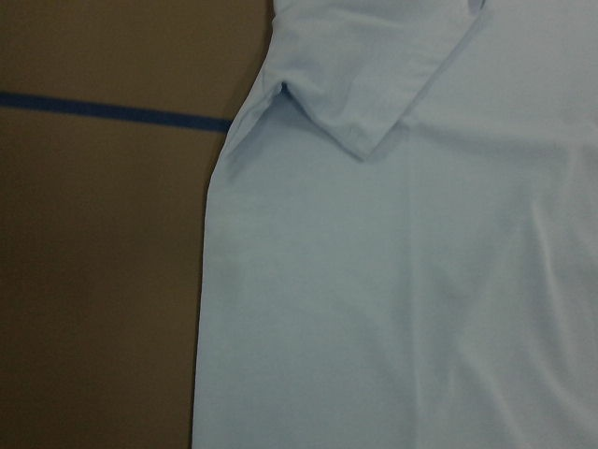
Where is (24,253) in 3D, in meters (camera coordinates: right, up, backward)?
(-0.160, -0.015, -0.253)

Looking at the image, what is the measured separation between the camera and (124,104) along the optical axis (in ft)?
0.915

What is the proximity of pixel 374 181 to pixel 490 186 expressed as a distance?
90mm

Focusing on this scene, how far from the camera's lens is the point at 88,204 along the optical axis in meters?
0.264

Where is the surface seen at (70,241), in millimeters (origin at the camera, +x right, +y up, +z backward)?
(-136, -9, -259)

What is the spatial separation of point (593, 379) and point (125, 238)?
34.0cm

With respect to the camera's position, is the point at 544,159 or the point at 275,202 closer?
the point at 275,202

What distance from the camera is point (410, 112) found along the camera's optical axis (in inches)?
12.56

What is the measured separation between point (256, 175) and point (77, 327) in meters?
0.141

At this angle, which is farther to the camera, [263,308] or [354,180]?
[354,180]

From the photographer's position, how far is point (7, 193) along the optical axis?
0.256 meters

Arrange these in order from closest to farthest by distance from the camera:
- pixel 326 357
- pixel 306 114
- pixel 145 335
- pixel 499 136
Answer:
pixel 145 335 → pixel 326 357 → pixel 306 114 → pixel 499 136

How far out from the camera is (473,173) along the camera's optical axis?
32.0 centimetres

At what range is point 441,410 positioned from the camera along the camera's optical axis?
0.291m

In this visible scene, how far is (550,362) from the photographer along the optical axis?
12.16 inches

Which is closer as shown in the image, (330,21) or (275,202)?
(275,202)

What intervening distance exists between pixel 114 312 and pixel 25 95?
14.5cm

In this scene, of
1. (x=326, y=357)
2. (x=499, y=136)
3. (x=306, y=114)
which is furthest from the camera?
(x=499, y=136)

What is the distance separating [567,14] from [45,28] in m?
0.402

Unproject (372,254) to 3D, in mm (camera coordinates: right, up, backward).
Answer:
(49, -19, -295)

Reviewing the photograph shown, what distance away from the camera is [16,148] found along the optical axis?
0.262 meters

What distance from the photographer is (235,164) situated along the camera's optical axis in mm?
284

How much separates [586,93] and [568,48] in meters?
0.040
